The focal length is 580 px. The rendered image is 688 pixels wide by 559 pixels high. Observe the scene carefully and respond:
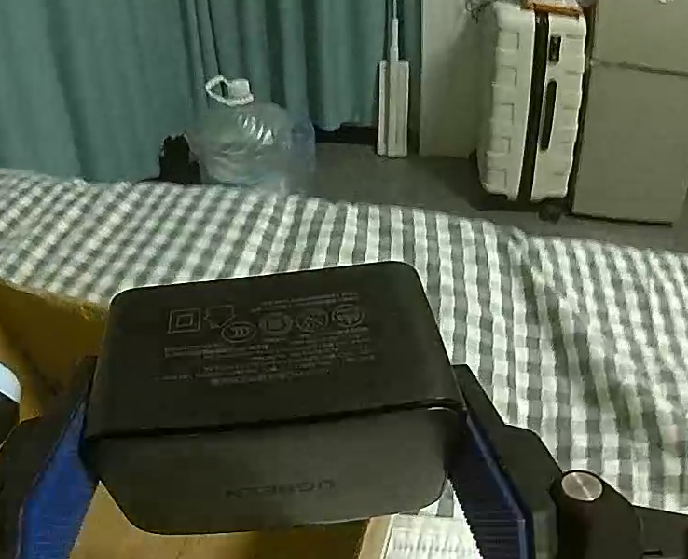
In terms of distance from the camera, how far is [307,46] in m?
2.032

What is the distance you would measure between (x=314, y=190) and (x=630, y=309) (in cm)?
162.7

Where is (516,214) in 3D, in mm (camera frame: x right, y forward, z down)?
(559, 1800, -199)

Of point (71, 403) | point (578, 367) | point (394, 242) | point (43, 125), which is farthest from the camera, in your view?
point (43, 125)

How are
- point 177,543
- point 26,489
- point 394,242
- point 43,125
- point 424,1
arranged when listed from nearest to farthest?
point 26,489 < point 177,543 < point 394,242 < point 43,125 < point 424,1

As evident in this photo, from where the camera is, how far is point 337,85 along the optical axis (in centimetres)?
209.9

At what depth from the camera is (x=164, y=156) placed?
203.9 cm

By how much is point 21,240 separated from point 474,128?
73.26 inches

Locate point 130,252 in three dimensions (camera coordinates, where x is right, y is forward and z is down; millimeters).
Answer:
(-162, 419, -19)

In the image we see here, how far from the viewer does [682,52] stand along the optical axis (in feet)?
4.475

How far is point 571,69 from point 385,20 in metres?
0.769

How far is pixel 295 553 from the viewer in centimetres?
26.3

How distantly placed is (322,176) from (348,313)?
195.7 centimetres

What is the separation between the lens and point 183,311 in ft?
0.378

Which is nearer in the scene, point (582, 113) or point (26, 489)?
point (26, 489)

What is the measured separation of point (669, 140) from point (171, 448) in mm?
1814

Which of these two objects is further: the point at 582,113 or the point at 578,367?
the point at 582,113

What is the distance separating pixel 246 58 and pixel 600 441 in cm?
209.8

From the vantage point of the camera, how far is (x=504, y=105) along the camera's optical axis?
1540mm

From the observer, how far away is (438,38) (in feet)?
6.189

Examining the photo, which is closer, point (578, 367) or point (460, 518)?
point (460, 518)

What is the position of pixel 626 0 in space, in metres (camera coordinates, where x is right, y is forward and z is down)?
(0.806, 1.315, -0.734)

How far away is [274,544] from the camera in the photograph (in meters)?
0.267
